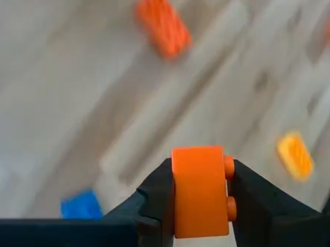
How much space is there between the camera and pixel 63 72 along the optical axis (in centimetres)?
23.9

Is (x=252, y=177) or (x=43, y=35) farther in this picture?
(x=43, y=35)

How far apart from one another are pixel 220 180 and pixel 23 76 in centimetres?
21.2

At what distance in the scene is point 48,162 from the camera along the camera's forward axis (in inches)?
9.26

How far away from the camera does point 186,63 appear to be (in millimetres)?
292

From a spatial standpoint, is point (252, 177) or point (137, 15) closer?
point (252, 177)

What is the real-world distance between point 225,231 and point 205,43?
0.260m

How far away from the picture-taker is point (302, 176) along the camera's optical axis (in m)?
0.354

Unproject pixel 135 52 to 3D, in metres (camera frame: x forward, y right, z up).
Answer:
(0.267, -0.031, 0.077)

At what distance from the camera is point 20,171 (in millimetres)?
226

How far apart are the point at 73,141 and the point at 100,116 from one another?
3.6 centimetres

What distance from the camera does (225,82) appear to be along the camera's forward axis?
1.032 feet

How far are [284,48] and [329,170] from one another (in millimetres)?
232

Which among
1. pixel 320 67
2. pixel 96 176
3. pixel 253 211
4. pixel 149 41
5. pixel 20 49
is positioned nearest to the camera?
pixel 253 211

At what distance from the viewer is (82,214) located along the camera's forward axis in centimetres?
24.3

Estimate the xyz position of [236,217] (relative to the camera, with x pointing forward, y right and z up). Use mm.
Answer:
(82, 25, -33)

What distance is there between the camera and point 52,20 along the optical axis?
0.234 metres

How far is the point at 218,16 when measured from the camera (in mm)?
309

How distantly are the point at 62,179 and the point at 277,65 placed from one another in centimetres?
32.2

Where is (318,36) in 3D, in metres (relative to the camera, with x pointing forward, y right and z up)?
(0.388, 0.254, 0.145)

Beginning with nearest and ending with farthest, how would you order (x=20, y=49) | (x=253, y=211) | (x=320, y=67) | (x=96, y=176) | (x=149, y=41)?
(x=253, y=211), (x=20, y=49), (x=96, y=176), (x=149, y=41), (x=320, y=67)

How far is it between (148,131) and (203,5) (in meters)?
0.170

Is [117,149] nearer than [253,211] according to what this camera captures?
No
